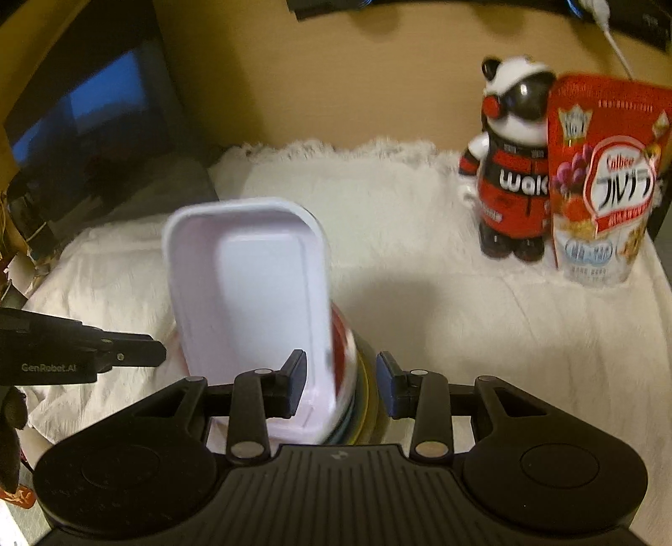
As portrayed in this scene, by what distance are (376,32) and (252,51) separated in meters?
0.18

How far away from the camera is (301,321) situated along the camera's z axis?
0.21 meters

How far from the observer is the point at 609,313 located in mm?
282

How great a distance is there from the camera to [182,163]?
15.17 inches

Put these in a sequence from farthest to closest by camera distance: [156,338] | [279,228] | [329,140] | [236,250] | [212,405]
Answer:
1. [329,140]
2. [156,338]
3. [236,250]
4. [279,228]
5. [212,405]

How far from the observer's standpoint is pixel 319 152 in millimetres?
450

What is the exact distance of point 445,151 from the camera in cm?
40.8

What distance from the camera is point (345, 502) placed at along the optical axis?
1.76 inches

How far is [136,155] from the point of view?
385mm

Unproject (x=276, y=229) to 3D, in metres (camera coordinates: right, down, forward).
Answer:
(-0.040, -0.033, 0.184)

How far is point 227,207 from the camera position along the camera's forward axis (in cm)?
17.9

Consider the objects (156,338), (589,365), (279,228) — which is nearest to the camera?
(279,228)

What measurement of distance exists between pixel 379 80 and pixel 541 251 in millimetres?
305

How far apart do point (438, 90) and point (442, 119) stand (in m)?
0.04

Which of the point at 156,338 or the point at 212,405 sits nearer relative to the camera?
the point at 212,405

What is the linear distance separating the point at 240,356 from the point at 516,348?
0.867 ft

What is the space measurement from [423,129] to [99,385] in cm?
60.1

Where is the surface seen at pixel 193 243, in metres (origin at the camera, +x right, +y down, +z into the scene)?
(-0.104, -0.029, 0.203)

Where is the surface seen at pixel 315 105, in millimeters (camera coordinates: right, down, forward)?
(-44, -259, 411)

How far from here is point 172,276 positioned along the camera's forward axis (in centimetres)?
19.1

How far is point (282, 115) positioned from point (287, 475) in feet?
1.61

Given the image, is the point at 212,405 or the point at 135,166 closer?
the point at 212,405

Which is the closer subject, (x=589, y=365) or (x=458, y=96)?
(x=589, y=365)
